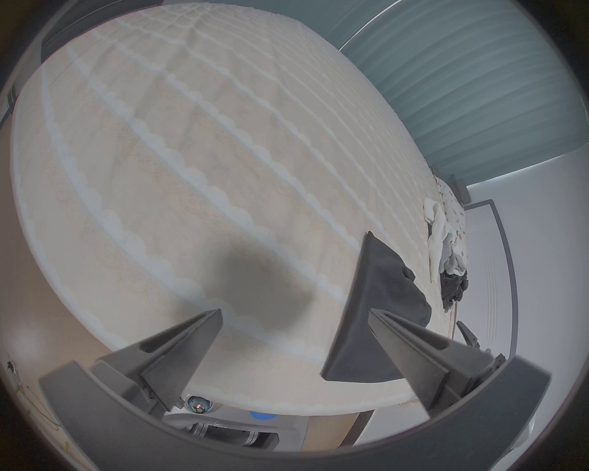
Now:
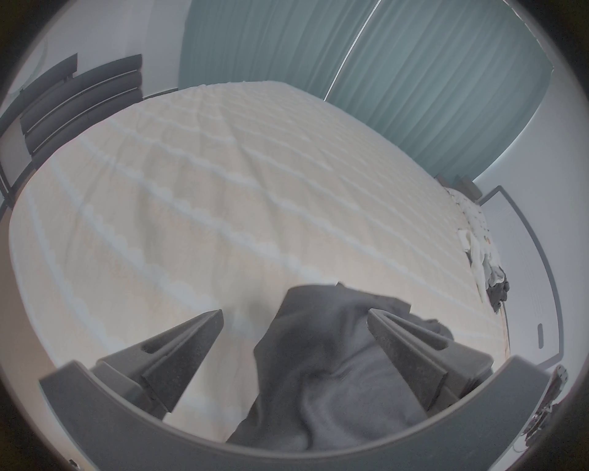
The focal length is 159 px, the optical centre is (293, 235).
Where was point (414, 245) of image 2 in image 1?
[342, 143]
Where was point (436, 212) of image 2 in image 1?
[405, 167]
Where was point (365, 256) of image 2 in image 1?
[249, 100]
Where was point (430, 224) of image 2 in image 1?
[386, 159]
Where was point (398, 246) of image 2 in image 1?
[310, 124]
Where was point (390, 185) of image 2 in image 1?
[348, 104]
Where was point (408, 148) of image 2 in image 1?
[411, 126]
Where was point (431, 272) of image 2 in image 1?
[355, 178]
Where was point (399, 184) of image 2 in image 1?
[364, 114]
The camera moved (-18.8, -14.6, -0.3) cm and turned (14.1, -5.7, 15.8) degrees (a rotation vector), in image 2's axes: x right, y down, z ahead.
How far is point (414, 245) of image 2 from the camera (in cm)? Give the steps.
Match in image 1: (342, 143)
Lens distortion: too large to triangulate
Estimated depth ≈ 29.7 cm
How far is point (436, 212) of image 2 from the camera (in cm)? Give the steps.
Match in image 1: (405, 167)
Lens distortion: too large to triangulate
Estimated depth ≈ 50.7 cm
